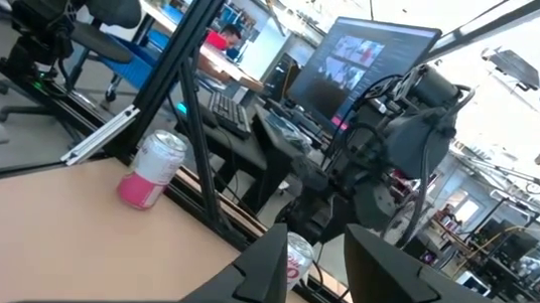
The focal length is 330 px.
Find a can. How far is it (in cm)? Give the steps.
Location: (159, 156)
Opposite edges: (131, 204), (172, 135)
Size in pixels = sqrt((172 - 131)**2 + (204 - 135)**2) = 80 px
Real size ~ 12.7 cm
Depth = focal length * real size / size in pixels = 330 * 12.7 / 80 = 52.4 cm
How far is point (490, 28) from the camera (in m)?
2.426
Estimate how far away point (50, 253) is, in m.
0.363
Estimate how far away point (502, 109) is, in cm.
393.1
